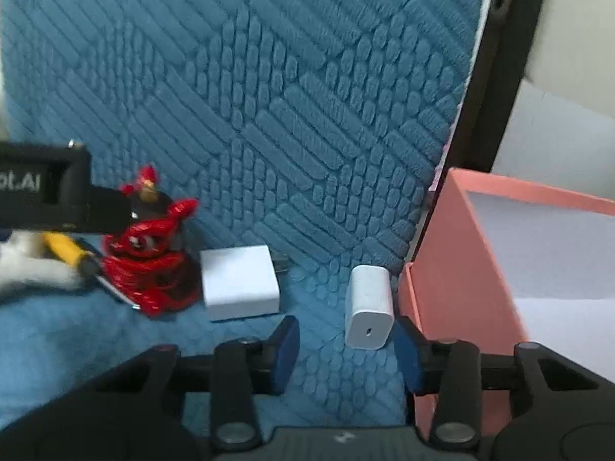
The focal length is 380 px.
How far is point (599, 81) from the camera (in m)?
0.20
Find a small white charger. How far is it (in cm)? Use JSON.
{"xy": [369, 308], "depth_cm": 23.2}
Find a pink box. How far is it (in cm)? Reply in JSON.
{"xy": [447, 246], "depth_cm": 22.3}
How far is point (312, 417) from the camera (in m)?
0.21
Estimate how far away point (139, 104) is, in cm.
21.6
